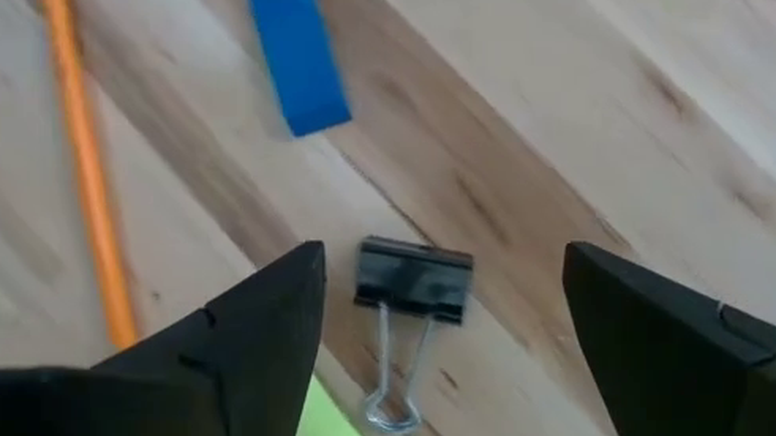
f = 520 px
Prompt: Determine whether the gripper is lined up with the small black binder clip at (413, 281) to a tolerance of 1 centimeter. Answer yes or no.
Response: no

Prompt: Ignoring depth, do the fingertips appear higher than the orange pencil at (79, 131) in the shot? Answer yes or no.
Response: no

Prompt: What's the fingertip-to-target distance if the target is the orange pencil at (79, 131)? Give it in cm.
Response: 13.4 centimeters

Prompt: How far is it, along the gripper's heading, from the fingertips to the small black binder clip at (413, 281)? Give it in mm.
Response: 31 millimeters

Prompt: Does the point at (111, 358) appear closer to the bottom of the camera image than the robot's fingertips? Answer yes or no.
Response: yes

